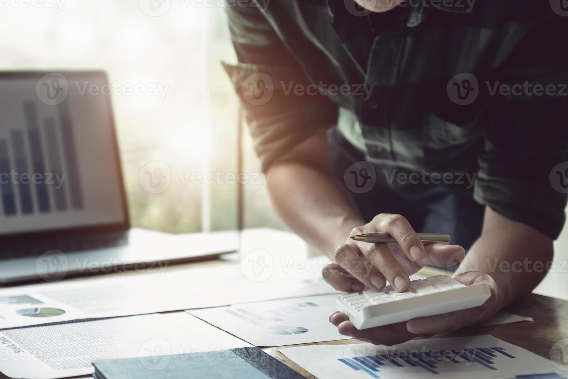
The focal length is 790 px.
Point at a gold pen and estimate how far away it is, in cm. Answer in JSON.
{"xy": [392, 240], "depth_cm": 99.5}
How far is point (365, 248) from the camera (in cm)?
100.7
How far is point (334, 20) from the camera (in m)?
1.290
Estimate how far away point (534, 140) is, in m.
1.182
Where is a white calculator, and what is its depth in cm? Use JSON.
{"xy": [410, 301], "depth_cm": 88.8}
